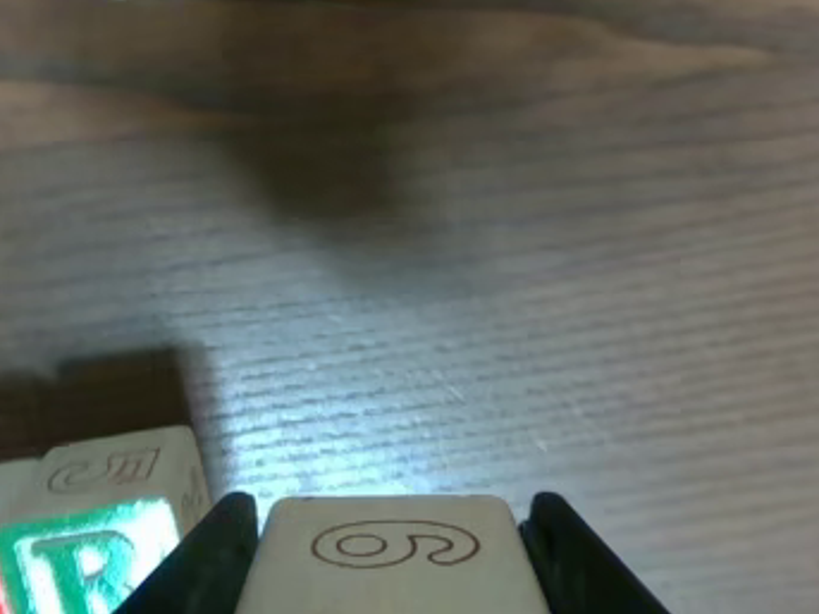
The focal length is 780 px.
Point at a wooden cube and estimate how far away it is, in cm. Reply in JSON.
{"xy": [388, 581], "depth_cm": 7.4}
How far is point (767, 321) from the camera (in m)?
0.164
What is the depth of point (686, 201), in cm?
15.7
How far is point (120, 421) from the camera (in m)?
0.157
